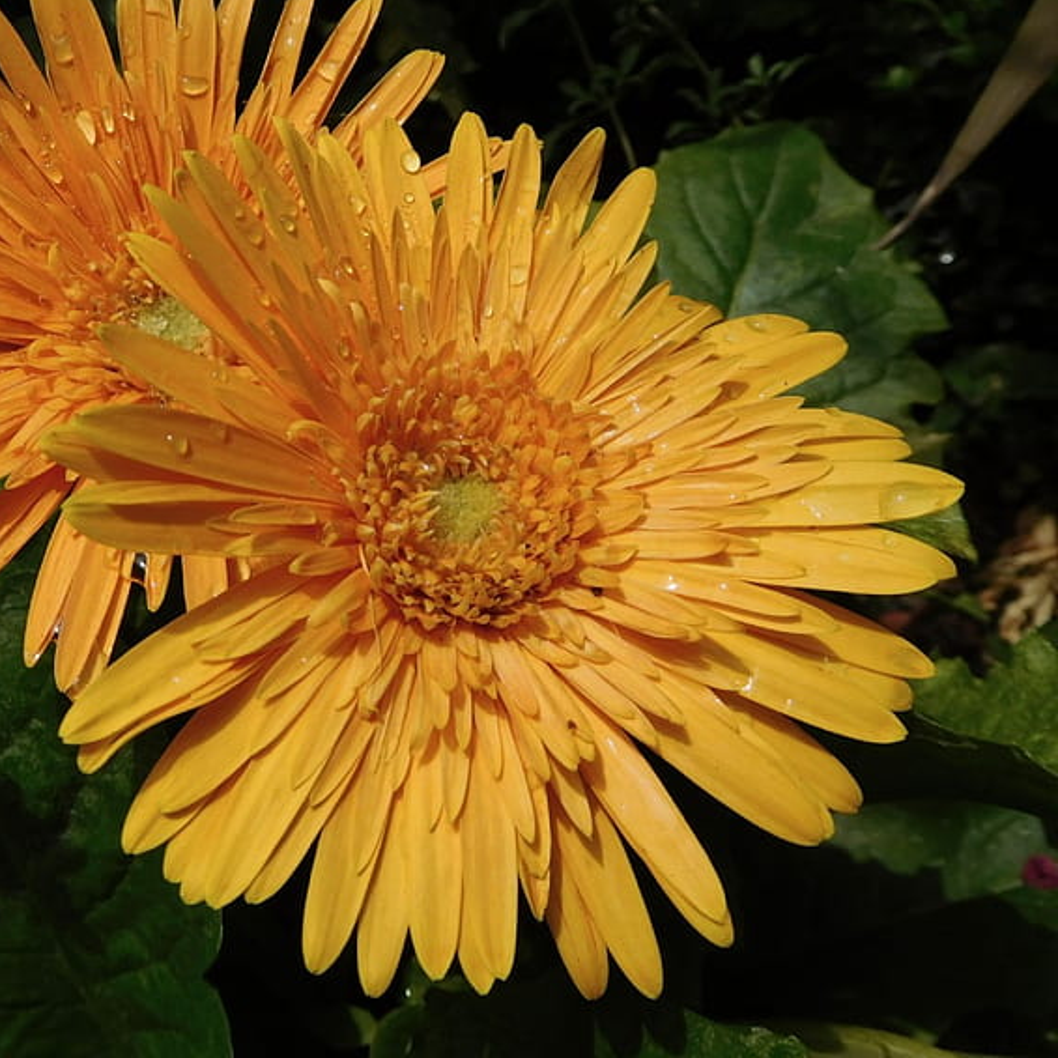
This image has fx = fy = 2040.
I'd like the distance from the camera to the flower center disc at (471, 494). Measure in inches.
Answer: 9.1 inches
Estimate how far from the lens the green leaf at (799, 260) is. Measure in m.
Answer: 0.299 metres
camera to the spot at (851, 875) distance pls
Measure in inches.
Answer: 11.1 inches
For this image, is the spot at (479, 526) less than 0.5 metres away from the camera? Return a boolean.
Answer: true
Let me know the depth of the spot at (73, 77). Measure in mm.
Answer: 228 millimetres
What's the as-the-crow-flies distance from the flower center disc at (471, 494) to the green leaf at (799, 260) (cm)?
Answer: 9.2 centimetres
